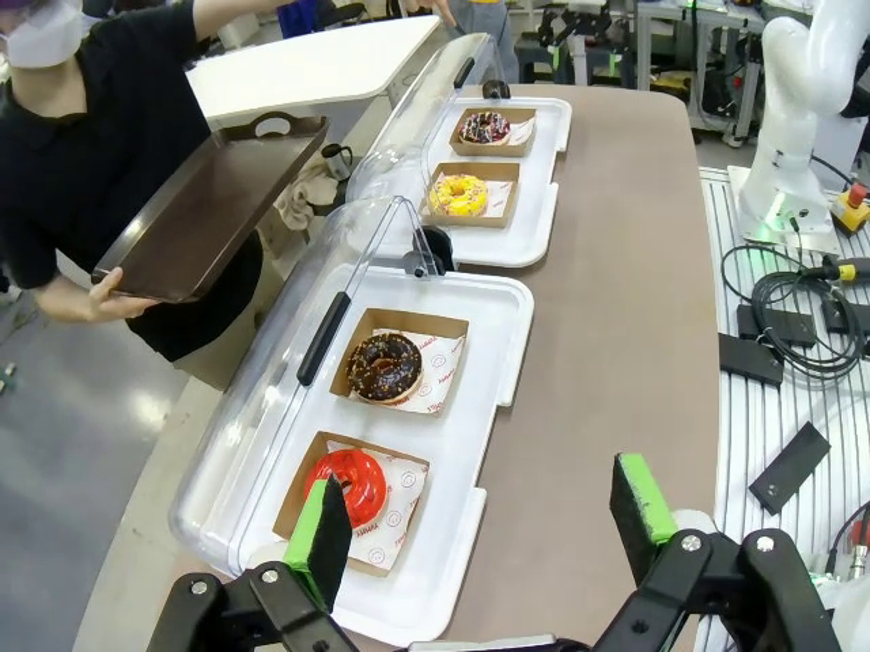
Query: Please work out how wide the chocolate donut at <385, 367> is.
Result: 9.0cm wide.
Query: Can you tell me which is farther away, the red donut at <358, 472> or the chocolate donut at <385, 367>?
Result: The chocolate donut, I'd say.
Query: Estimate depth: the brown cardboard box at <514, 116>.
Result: Roughly 87.3cm from the viewpoint.
